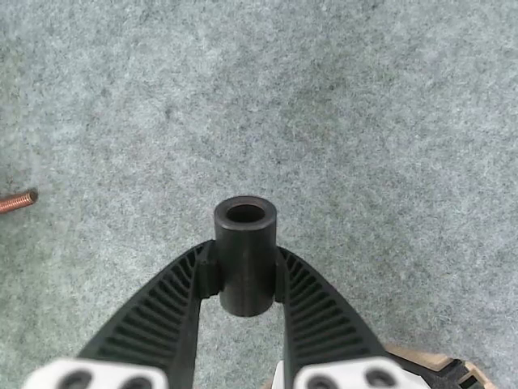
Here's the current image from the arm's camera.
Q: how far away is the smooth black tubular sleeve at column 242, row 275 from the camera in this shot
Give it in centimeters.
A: about 11.7 centimeters
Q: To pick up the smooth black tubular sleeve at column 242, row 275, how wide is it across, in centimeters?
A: about 1.9 centimeters
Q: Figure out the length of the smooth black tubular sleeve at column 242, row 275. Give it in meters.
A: about 0.042 meters
